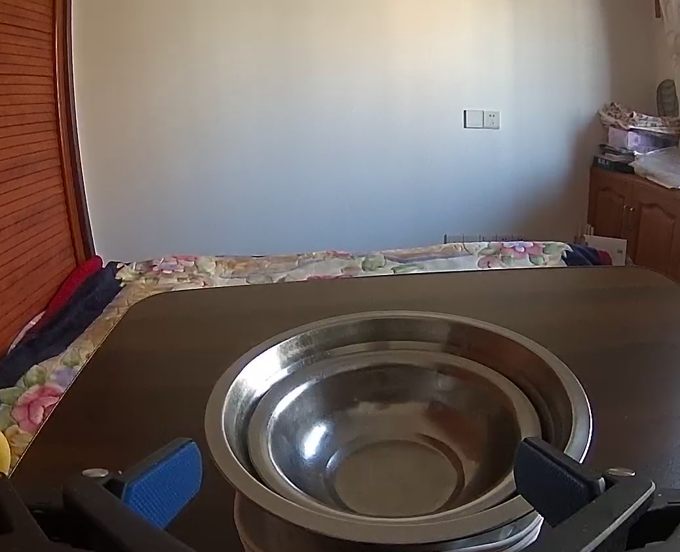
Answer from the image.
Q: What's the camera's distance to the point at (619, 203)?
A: 1.91 m.
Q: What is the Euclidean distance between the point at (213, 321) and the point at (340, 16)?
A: 1.88 m.
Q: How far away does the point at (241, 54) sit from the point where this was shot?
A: 1.96 m.
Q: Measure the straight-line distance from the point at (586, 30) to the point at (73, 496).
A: 2.54 m.
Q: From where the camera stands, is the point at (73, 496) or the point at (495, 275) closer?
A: The point at (73, 496).
